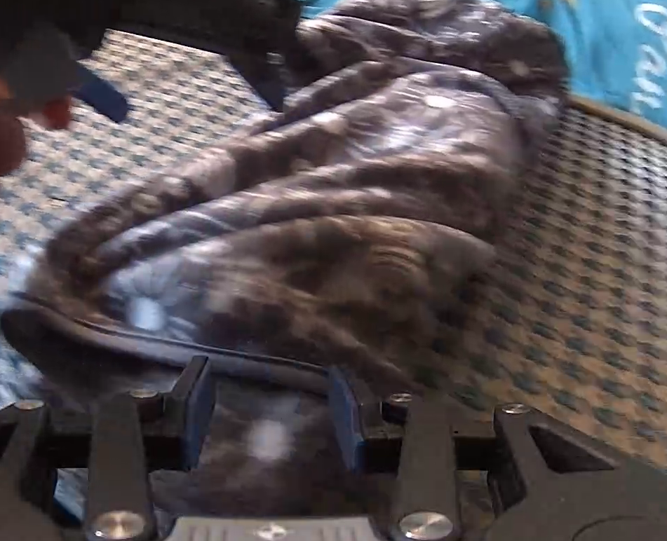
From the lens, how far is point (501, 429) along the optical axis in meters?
0.09

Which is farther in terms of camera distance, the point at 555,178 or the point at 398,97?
the point at 555,178

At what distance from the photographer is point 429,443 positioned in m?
0.08

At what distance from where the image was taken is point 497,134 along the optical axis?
12.12 inches

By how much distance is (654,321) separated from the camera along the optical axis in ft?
0.94

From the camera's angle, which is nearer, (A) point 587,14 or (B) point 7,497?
(B) point 7,497

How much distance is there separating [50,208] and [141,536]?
28.7 centimetres

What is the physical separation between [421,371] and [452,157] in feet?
0.37

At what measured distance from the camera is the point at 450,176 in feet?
0.85

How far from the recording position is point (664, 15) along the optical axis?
1.533 feet

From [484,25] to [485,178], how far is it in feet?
0.68

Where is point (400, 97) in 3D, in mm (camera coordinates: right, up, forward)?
(46, 113, 332)

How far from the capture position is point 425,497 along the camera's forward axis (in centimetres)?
6.6

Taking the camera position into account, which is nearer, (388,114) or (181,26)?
(181,26)

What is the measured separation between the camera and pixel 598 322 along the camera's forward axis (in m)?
0.28

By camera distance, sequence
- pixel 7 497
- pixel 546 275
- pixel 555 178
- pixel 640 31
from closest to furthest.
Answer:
pixel 7 497 < pixel 546 275 < pixel 555 178 < pixel 640 31

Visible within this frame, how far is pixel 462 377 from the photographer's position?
236mm

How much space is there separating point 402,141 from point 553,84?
9.80 inches

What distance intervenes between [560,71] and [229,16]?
37.6 cm

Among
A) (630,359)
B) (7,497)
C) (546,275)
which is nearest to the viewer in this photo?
(7,497)

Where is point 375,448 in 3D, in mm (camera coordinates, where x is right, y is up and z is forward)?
(8, -32, 91)

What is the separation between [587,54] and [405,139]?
38.4 cm

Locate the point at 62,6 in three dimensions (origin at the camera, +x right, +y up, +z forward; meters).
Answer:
(-0.096, 0.096, 0.154)
